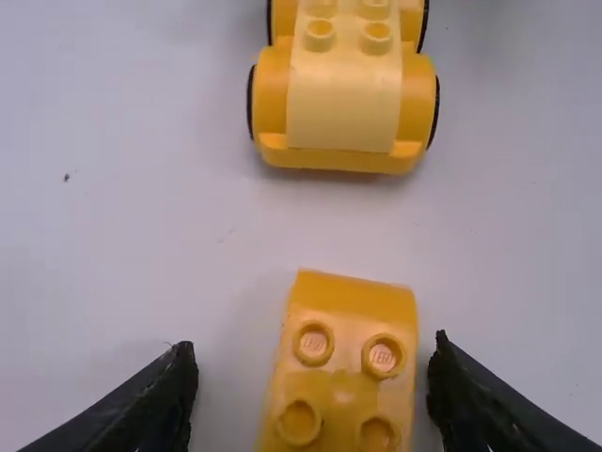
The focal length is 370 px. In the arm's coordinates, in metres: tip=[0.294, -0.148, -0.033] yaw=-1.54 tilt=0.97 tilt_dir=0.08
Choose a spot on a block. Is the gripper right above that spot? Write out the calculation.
Block: pixel (346, 401)
Spot straight below the gripper: (310, 363)
Offset right in the picture ~ 0.009 m
Offset up in the picture ~ -0.010 m
Picture right, in the arm's axes = (cos(yaw), sin(yaw)) = (cos(-1.54), sin(-1.54)) = (0.031, -1.000)
Picture up, in the arm's axes = (-sin(yaw), cos(yaw)) = (1.000, 0.031)
Move = offset right * picture right + offset up * picture up = 0.009 * (0.031, -1.000) + (-0.010) * (1.000, 0.031) = (-0.010, -0.009) m
Target = tip + move = (0.294, -0.148) + (-0.010, -0.009) = (0.284, -0.157) m
Distance to move = sqrt((-0.010)**2 + (-0.009)**2) = 0.013 m
Lined up (within 0.02 m)? 0.013 < 0.02, so yes
